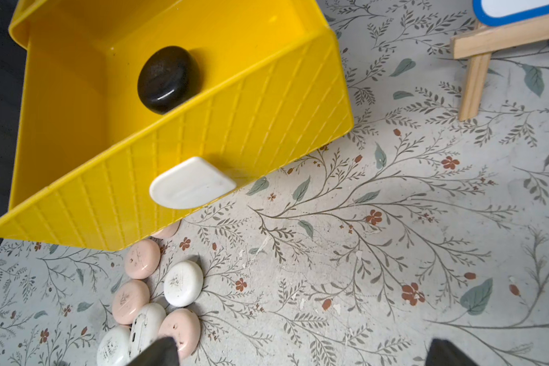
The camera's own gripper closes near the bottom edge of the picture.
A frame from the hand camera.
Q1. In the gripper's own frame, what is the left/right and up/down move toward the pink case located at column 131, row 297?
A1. Left 21.5cm; down 16.1cm.

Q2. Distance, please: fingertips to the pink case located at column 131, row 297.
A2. 32.5cm.

